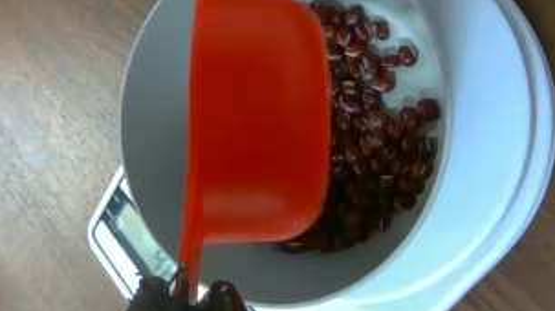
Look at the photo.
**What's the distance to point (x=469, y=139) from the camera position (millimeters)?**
205 mm

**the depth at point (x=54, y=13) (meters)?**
0.364 m

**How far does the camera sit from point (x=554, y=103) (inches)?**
8.6 in

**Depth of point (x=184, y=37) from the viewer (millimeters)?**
222 mm

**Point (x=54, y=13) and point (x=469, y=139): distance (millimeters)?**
275 mm

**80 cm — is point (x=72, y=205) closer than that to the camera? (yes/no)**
Yes

